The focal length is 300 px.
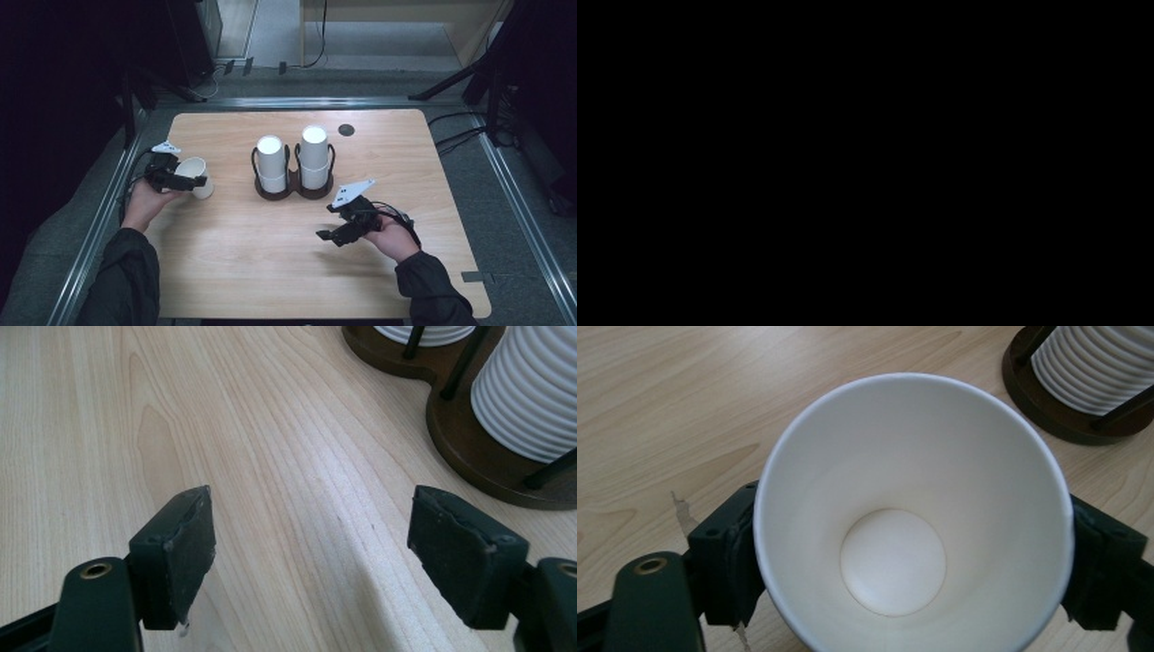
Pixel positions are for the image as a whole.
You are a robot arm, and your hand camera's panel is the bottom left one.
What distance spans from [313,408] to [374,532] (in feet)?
0.29

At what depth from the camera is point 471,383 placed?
0.561ft

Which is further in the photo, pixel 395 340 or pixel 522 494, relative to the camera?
pixel 395 340

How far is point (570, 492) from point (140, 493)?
8.80 inches

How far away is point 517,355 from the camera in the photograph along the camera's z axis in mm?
129

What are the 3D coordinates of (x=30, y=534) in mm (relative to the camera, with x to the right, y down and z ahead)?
(-147, 26, 168)

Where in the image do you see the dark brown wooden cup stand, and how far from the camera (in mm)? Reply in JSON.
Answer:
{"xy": [469, 441], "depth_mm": 156}

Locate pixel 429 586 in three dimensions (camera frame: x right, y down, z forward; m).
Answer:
(0.066, 0.046, 0.138)

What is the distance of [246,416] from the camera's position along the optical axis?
0.627ft

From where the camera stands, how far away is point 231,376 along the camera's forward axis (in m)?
0.21

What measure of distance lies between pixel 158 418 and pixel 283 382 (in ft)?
0.29

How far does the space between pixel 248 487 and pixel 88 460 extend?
10.7 cm

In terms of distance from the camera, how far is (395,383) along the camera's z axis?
0.19 metres

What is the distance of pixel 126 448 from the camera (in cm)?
18.8

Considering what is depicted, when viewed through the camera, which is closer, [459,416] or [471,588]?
[471,588]

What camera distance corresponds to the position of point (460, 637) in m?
0.13

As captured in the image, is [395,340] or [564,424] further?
[395,340]

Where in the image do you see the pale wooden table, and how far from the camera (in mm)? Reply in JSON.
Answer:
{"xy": [273, 462], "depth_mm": 174}

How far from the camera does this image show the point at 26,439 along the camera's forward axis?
19.9 centimetres
